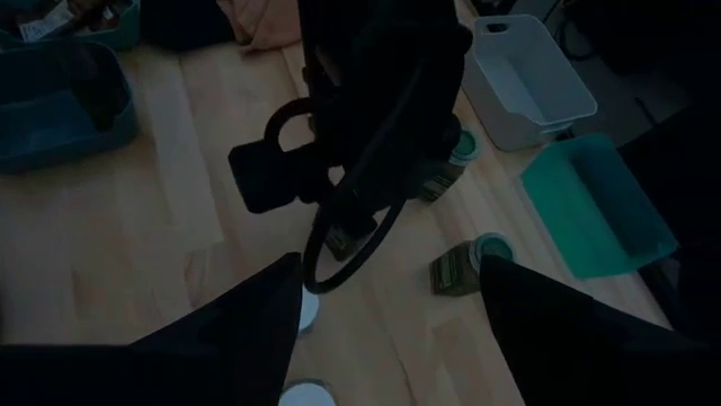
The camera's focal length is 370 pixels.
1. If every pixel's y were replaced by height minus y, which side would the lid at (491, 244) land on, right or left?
Right.
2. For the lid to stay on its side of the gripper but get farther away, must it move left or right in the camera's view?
Right.
